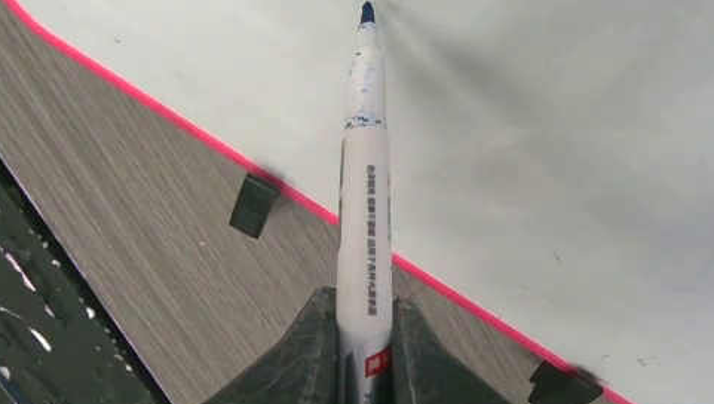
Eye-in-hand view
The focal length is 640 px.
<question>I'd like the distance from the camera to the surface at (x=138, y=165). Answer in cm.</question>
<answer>28 centimetres</answer>
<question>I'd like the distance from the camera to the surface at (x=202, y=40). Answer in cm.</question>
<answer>20 centimetres</answer>
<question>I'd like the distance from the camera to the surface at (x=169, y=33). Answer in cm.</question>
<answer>21 centimetres</answer>
